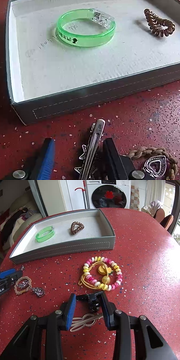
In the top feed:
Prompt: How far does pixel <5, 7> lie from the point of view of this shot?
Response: about 11.0 in

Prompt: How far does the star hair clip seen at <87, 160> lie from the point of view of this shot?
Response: about 4.6 in

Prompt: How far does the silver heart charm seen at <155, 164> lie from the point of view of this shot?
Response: about 4.5 in

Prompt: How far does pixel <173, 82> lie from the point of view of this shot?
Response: about 6.8 in

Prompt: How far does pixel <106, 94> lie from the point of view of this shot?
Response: about 5.4 in

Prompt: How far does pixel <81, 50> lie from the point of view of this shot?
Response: about 7.4 in

